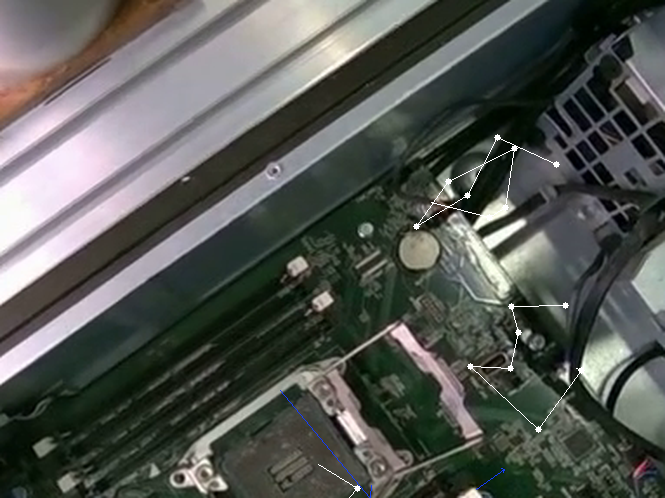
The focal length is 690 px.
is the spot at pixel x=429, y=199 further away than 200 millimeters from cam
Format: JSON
{"estimate": true}

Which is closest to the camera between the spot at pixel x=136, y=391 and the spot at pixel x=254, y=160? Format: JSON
{"estimate": "spot at pixel x=254, y=160"}

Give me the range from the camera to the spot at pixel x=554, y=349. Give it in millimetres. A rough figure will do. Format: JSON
{"estimate_mm": 342}

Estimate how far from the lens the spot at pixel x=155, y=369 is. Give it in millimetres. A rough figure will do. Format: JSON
{"estimate_mm": 328}

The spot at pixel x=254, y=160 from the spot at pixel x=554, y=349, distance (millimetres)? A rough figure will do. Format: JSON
{"estimate_mm": 209}

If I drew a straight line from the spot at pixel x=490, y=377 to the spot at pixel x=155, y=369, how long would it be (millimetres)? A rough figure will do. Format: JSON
{"estimate_mm": 164}

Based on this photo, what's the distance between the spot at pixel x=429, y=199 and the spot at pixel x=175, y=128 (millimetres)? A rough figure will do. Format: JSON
{"estimate_mm": 140}

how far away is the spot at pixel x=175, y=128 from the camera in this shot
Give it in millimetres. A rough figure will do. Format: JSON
{"estimate_mm": 374}

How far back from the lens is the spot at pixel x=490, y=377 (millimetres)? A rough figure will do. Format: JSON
{"estimate_mm": 340}

